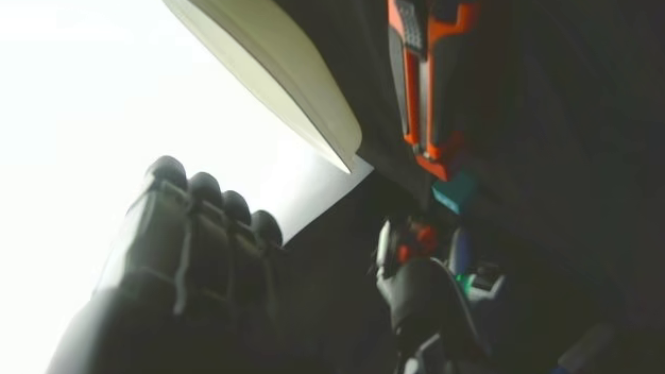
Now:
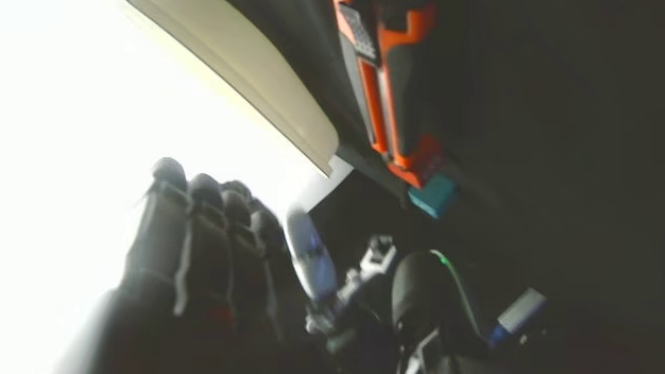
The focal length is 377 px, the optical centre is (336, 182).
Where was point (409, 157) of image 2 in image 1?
[440, 149]
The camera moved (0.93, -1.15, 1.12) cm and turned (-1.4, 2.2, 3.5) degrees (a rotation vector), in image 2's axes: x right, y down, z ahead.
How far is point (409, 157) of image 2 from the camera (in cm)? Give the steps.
Match in image 1: (440, 149)
Lens distortion: small
With the camera's turn undone = (440, 149) rotated by (1.4, -2.2, -3.5) degrees = (422, 134)
Shift in y = 134 - 157 = -23 px
Pixels from centre = 134 - 182 = -48 px
Depth = (focal length × move down - pixels from centre × move ahead) / shift = (377 × (-1.15) - (-48) × 1.12) / (-23) = (-433.55 - (-53.76)) / (-23) = -379.79 / (-23) = 16.5 cm
